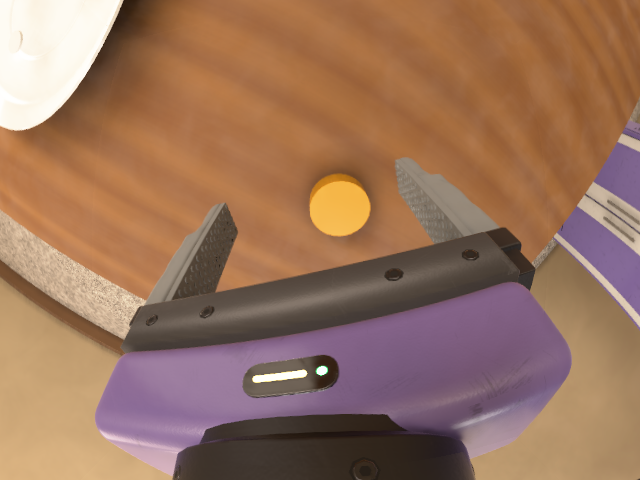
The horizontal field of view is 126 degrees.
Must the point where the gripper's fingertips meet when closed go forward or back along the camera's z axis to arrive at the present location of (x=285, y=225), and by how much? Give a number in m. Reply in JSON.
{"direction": "forward", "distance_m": 0.070}

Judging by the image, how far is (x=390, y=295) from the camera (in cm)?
6.3

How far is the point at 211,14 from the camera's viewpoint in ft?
0.521

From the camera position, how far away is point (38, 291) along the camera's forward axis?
1285mm

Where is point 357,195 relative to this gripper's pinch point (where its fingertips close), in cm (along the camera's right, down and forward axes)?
(3.4, -0.7, 3.8)

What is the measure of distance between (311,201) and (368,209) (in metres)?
0.046

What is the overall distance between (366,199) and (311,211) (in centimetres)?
4.4

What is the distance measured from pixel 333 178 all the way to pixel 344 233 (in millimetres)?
47

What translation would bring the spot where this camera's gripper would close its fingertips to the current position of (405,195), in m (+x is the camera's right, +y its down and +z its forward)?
(0.055, 0.001, -0.019)

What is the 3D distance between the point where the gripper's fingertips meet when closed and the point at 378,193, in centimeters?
8.0

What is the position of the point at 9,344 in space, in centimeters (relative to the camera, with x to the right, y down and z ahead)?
(-186.7, 62.8, 93.7)

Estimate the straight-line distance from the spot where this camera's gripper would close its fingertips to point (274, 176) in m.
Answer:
0.061

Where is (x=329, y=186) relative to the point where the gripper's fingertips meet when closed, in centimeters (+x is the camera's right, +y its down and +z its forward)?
(1.2, -1.3, 3.4)

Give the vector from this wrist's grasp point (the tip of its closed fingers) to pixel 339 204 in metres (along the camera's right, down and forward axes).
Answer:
(0.020, 0.000, 0.042)

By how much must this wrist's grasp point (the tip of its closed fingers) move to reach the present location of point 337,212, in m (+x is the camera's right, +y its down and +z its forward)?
(0.019, 0.006, 0.045)

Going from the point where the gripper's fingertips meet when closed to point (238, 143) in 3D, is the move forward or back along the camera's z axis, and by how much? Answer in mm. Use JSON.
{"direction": "forward", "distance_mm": 31}

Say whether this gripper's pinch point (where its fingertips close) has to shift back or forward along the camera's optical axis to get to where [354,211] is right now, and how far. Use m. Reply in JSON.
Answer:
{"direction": "forward", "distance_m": 0.045}

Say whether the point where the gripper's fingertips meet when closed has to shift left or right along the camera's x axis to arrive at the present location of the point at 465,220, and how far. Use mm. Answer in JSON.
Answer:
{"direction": "right", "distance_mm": 58}

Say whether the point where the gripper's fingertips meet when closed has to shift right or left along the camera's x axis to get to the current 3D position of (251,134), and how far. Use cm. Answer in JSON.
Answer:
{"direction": "left", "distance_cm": 4.8}

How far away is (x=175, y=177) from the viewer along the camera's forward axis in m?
0.225
